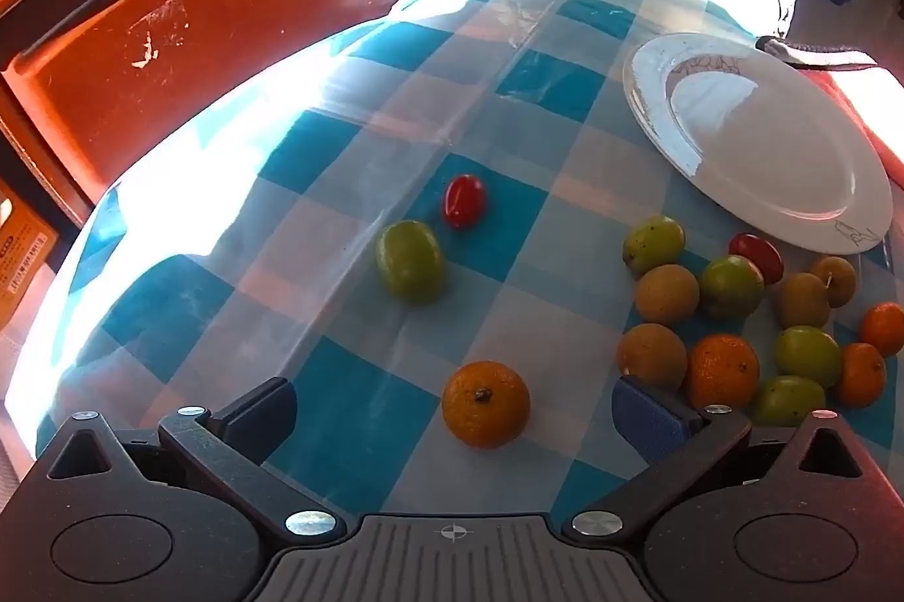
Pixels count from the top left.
How much distance lies between the orange at column 485, row 403 and the red tomato at column 463, row 196, point to point? Reply in plain English. Answer: The red tomato at column 463, row 196 lies at a distance from the orange at column 485, row 403 of about 9.6 cm.
How far away does the white plate sit from the point where this was shot? Reply in plain English. Answer: The camera sees the white plate at a depth of 25.4 cm.
width of the red tomato at column 463, row 196? Reply in plain English. Answer: The span of the red tomato at column 463, row 196 from edge to edge is 1.9 cm.
I need the width of the green fruit at column 409, row 255. Reply in plain English. Answer: Edge to edge, the green fruit at column 409, row 255 spans 2.5 cm.
narrower than 6 cm, the orange at column 485, row 403? Answer: Yes
